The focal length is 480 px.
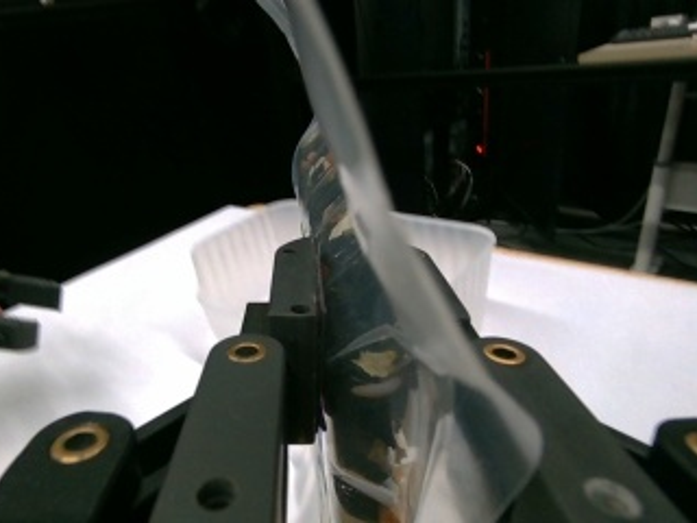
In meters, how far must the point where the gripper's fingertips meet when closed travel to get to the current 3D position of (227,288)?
0.353

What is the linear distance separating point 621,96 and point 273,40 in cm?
131.5

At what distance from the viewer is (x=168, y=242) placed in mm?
672

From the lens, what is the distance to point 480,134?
7.058 feet

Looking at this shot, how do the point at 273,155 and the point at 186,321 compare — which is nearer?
the point at 186,321

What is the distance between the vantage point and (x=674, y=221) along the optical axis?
6.383ft

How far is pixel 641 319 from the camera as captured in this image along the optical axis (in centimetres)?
40.2

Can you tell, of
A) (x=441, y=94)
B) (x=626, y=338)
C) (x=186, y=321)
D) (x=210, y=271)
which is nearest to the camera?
(x=626, y=338)

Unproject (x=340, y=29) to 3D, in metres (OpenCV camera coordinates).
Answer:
(-0.027, -0.766, 1.561)

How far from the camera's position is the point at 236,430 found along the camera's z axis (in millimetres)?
56

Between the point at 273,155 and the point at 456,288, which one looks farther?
the point at 273,155

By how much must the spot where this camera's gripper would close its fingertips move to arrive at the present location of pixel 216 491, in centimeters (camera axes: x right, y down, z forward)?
(-1.3, 1.8, -6.3)

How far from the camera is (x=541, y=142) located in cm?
174.2

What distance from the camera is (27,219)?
112.9 cm

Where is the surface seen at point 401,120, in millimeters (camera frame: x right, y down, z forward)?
(185, -497, 1697)

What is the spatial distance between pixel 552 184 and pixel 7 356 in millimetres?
1688

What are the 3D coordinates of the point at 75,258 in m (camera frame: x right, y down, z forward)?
(-0.752, -0.009, 1.238)

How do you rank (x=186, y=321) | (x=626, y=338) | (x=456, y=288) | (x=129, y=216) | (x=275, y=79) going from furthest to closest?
1. (x=275, y=79)
2. (x=129, y=216)
3. (x=186, y=321)
4. (x=626, y=338)
5. (x=456, y=288)

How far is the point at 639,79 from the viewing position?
0.940 m

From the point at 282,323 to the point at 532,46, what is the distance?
1.875 meters

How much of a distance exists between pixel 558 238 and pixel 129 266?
1797mm

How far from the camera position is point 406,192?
5.930 feet

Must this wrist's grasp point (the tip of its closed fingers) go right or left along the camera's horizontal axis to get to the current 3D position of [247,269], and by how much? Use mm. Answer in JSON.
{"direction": "left", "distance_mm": 100}

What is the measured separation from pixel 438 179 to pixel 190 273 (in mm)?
1677

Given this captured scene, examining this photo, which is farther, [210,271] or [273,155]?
[273,155]

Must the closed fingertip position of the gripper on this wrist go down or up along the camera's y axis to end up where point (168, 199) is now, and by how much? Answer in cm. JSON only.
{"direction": "up", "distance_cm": 19.9}

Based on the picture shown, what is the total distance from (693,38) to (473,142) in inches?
41.30
